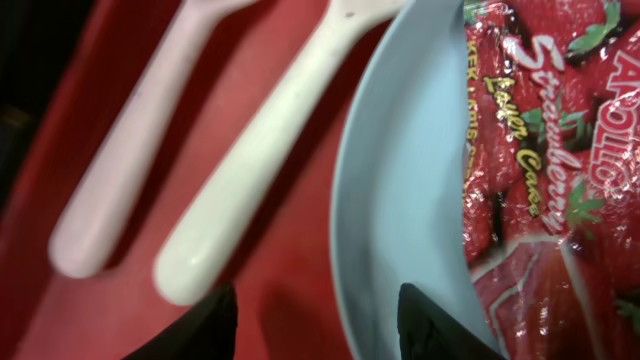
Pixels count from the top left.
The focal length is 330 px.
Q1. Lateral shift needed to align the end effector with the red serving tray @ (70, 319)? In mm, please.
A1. 91 millimetres left

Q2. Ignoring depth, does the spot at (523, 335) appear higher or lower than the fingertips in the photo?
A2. Lower

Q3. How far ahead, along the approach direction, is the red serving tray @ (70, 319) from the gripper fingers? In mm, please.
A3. 14 millimetres

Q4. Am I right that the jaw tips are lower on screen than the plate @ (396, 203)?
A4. Yes

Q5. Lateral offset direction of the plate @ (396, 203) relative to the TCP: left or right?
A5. Right

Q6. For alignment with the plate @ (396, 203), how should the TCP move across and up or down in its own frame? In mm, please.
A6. 24 millimetres right, 23 millimetres up

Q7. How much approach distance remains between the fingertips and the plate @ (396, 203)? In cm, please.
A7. 1.5 centimetres

